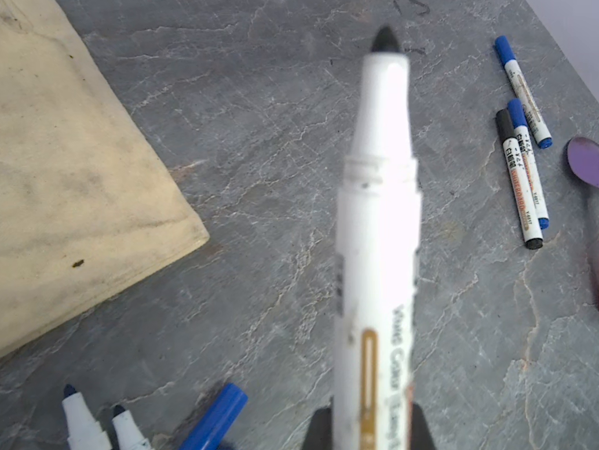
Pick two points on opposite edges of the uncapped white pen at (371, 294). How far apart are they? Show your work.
Physical size ≈ 1.1 cm
Opposite edges: (338, 293), (414, 297)
Size in pixels = √((414 − 338)² + (297 − 293)²) = 76 px
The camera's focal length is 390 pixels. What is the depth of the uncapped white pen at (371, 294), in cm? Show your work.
Depth = focal length × physical size ÷ size in pixels = 390 × 1.1 ÷ 76 = 5.6 cm
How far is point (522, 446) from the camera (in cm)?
25.8
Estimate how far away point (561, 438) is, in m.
0.274
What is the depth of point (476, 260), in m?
0.308
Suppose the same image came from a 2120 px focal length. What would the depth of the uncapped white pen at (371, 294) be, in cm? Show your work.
Depth = focal length × physical size ÷ size in pixels = 2120 × 1.1 ÷ 76 = 30.7 cm
